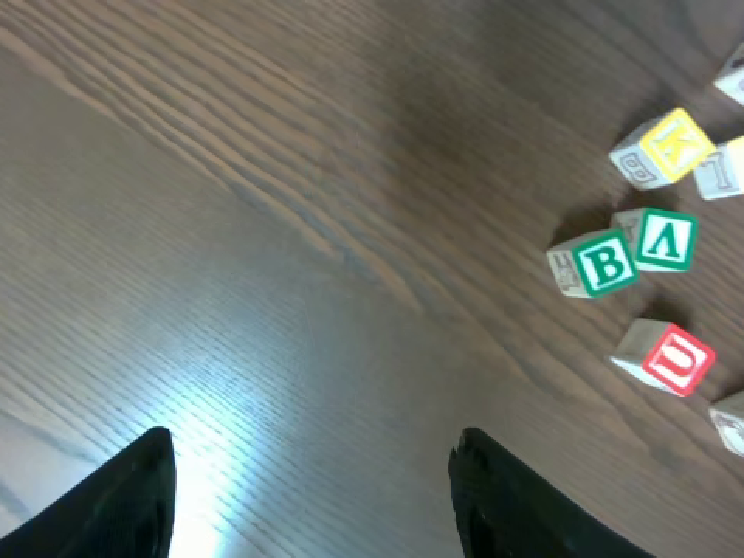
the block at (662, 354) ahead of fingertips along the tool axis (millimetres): 155
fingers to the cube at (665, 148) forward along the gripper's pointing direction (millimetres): 203
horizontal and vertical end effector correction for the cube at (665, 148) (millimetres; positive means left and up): (-193, 18)
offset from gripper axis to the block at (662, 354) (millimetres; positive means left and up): (-192, -83)
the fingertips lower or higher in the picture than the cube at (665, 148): lower
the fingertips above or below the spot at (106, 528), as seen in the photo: above
